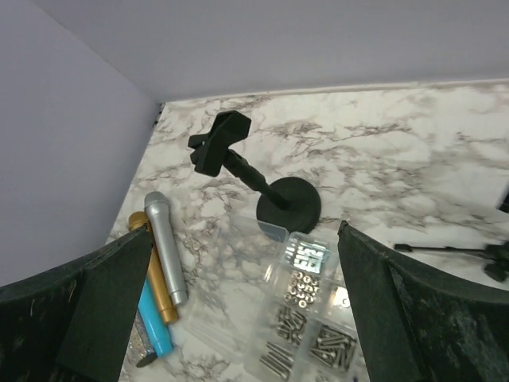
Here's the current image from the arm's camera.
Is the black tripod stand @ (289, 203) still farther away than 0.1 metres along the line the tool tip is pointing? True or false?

True.

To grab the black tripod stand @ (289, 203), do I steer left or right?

right

